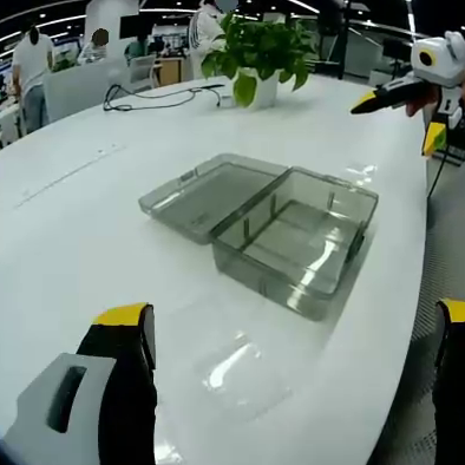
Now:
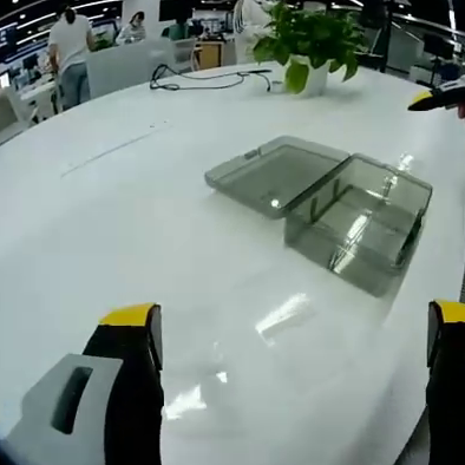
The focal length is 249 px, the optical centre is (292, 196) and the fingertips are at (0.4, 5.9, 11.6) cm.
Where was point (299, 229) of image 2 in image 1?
[230, 253]
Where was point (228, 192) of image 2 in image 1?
[160, 219]
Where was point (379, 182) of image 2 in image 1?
[321, 194]
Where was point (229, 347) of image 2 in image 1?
[164, 379]
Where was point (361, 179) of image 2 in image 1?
[302, 193]
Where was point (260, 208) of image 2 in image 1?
[188, 234]
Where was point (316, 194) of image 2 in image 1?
[249, 214]
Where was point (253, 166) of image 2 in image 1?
[189, 189]
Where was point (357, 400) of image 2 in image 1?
[302, 430]
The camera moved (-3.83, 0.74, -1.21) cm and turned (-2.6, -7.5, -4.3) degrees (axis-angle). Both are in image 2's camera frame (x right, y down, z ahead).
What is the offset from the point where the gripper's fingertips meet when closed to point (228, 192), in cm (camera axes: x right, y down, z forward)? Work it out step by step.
Match in image 1: (160, 219)
Lens distortion: too large to triangulate
Estimated depth ~ 26.7 cm
Right of the camera = (x - centre x) * depth / focal length = (228 - 292) * 26.7 / 249 = -6.9 cm
Down from the camera = (y - centre y) * depth / focal length = (192 - 196) * 26.7 / 249 = -0.4 cm
Offset = (right, down, depth) - fingertips = (-6.9, -0.4, 26.7) - (0.4, 5.9, 11.6) = (-7.3, -6.3, 15.1) cm
Between the fingers? no
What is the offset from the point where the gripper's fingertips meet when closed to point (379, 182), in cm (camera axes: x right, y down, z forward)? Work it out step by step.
Match in image 1: (321, 194)
Lens distortion: too large to triangulate
Estimated depth ~ 32.1 cm
Right of the camera ~ 11.7 cm
Down from the camera ~ -2.0 cm
Offset = (right, down, depth) - fingertips = (11.7, -2.0, 32.1) - (0.4, 5.9, 11.6) = (11.3, -7.9, 20.5) cm
Between the fingers? no
